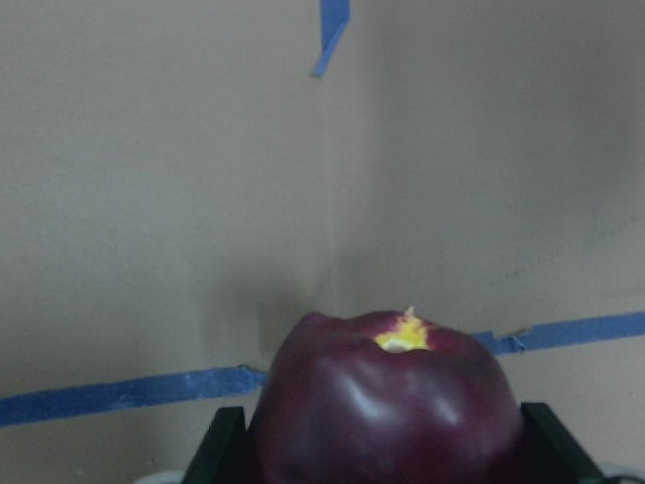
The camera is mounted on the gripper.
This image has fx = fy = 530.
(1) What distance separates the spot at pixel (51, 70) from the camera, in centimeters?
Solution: 16.0 cm
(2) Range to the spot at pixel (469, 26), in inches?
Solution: 7.1 in
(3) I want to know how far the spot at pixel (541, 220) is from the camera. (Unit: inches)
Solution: 7.6 in
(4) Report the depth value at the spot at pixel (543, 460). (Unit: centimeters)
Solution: 12.9 cm
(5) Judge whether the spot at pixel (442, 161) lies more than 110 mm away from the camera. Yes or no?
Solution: yes
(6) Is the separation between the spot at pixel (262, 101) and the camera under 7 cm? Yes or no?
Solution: no
